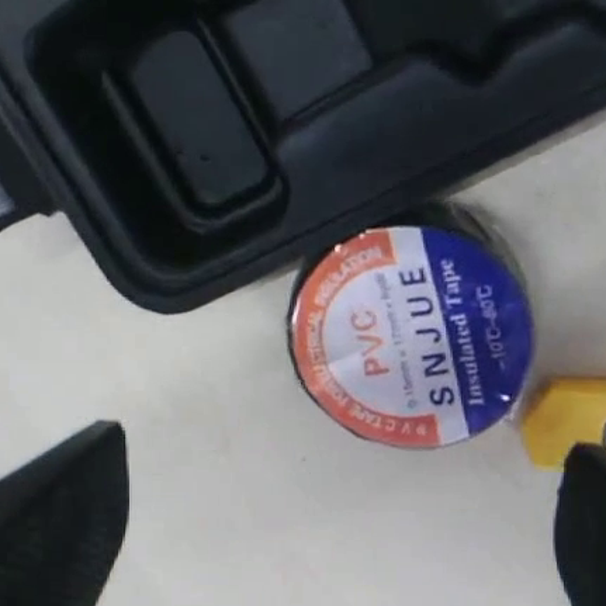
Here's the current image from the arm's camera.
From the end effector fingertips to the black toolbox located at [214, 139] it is 8.0 cm.
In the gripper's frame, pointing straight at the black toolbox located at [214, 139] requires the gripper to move up.
